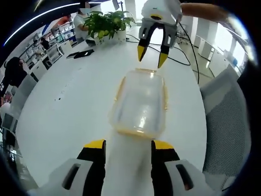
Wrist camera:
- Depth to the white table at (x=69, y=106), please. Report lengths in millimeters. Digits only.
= 268
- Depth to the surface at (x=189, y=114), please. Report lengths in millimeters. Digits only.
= 224
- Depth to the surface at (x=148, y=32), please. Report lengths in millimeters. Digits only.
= 167
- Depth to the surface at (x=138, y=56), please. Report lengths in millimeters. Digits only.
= 220
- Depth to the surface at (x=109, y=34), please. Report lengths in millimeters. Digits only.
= 465
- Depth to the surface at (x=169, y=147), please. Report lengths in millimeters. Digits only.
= 75
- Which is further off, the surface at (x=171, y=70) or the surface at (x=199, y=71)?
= surface at (x=199, y=71)
